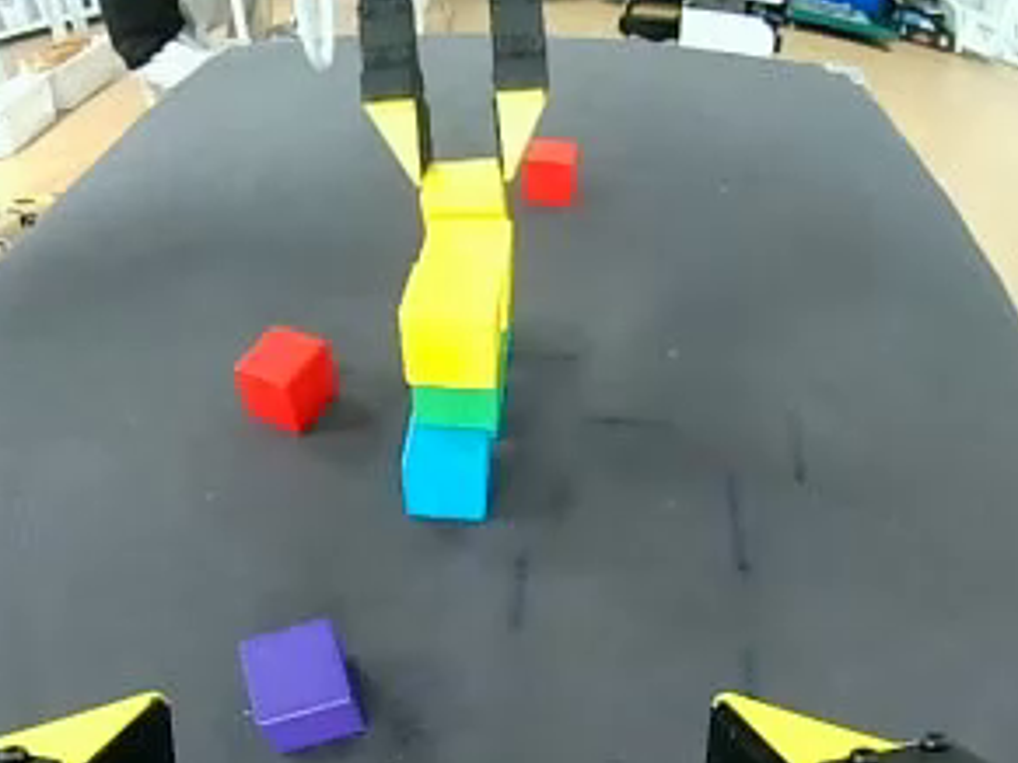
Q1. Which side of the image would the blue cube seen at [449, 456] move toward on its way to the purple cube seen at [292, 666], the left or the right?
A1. Left

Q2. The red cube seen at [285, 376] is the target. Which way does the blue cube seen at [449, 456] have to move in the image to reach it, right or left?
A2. Left

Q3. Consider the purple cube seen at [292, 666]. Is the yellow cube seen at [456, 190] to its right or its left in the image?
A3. Right

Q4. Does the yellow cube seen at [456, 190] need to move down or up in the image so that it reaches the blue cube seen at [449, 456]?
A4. Down

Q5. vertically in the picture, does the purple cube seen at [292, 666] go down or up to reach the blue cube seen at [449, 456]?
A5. Up

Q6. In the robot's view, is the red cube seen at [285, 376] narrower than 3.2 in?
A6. Yes

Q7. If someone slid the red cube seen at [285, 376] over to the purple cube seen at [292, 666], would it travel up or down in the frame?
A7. Down

